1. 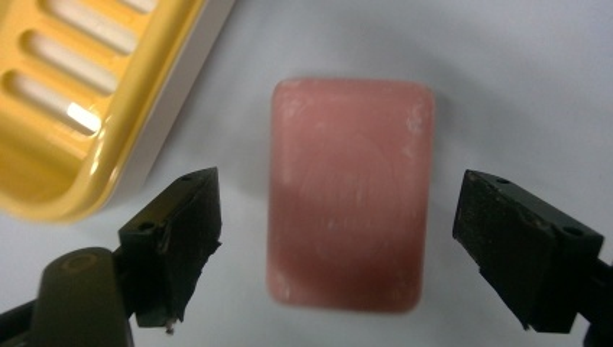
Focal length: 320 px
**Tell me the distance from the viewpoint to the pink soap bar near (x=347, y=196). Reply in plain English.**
Close to 10.1 centimetres.

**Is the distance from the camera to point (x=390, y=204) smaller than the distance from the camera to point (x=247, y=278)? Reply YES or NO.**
YES.

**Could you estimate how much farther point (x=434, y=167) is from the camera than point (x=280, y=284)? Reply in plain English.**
It's 2.1 centimetres farther away.

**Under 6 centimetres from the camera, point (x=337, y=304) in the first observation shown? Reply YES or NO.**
NO.

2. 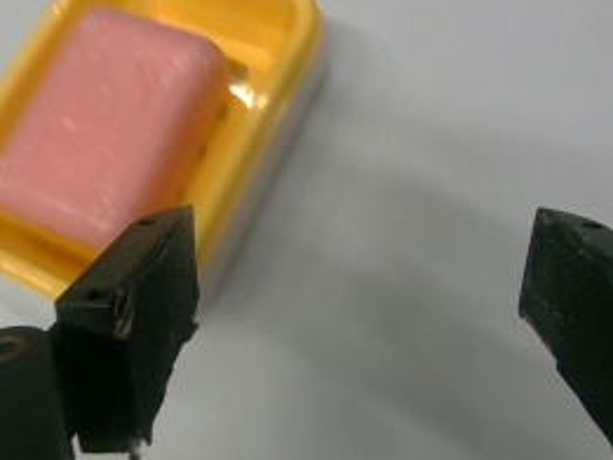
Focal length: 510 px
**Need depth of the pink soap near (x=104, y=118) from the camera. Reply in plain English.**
Looks like 15.7 centimetres.

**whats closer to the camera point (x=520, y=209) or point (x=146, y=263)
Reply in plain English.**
Point (x=146, y=263) is nearer the lens.

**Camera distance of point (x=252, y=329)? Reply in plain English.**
Around 17.7 centimetres.

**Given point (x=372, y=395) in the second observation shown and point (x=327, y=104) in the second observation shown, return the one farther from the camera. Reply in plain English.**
point (x=327, y=104) in the second observation shown

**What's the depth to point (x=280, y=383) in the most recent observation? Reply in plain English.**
17.2 centimetres, roughly.

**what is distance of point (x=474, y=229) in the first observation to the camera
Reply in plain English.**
Somewhere near 8.5 centimetres.

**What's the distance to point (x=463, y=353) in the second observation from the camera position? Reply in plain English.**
The camera is 16.9 centimetres from point (x=463, y=353) in the second observation.

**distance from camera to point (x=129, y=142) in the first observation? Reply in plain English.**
That's 10.0 centimetres.

